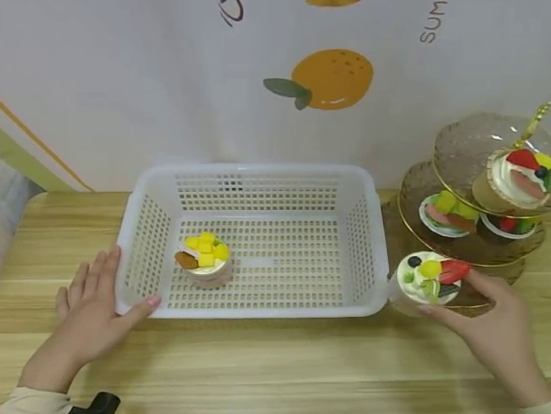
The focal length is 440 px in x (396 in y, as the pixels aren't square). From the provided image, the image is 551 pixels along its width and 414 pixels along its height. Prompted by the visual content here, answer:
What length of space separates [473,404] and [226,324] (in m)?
0.350

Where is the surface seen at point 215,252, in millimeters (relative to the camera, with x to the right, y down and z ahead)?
(-82, 70, 610)

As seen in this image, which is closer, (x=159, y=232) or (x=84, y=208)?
(x=159, y=232)

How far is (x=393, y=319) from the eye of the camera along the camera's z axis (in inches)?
23.98

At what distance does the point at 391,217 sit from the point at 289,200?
16.7 centimetres

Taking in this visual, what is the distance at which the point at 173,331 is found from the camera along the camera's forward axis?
0.616 metres

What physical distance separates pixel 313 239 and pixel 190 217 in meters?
0.203

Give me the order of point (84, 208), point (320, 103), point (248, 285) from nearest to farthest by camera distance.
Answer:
point (320, 103), point (248, 285), point (84, 208)

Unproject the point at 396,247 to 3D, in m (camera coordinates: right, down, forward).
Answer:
(0.193, 0.072, 0.701)

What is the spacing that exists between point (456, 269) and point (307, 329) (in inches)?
9.45

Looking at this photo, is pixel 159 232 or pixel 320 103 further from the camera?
pixel 159 232

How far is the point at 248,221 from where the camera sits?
71.8 centimetres

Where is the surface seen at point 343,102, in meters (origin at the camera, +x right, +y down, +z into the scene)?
(0.084, -0.142, 0.559)

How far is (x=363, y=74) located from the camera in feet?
1.702

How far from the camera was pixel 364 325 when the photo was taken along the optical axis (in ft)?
1.983

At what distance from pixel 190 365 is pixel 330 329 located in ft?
0.642

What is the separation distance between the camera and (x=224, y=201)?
0.713 metres

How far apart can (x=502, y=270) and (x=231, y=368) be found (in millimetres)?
415

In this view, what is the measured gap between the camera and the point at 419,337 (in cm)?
60.8

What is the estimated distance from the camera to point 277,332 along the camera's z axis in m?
0.607

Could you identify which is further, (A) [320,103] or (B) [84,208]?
(B) [84,208]

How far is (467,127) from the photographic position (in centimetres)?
52.3

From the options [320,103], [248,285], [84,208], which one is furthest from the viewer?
[84,208]
